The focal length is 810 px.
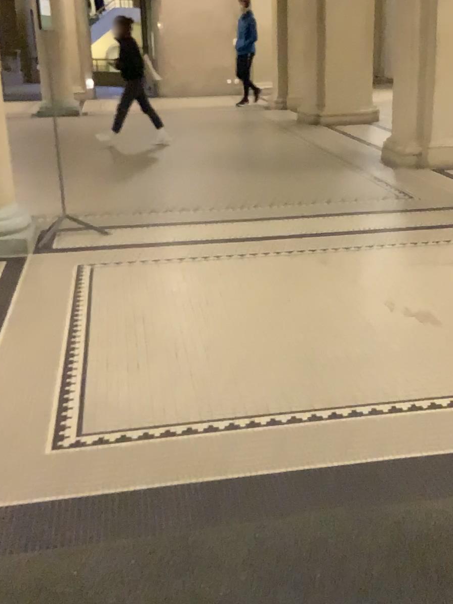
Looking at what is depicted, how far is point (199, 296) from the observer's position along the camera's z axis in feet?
14.8

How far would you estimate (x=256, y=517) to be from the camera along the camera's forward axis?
250 cm

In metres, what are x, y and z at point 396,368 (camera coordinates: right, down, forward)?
(0.74, 0.29, 3.50)

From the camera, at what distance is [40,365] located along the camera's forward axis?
366 cm

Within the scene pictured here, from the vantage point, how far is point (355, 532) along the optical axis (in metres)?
2.40

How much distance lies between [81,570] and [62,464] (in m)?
0.59

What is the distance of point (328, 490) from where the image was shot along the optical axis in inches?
103

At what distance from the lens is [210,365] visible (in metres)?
3.61

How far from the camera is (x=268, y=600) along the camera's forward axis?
2.12m

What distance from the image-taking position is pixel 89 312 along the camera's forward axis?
4.33 meters

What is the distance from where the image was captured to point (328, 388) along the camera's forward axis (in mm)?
3344

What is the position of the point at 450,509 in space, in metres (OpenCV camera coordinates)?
(0.69, 0.64, 2.48)

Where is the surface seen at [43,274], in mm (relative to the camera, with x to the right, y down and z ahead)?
(-1107, -171, 5011)
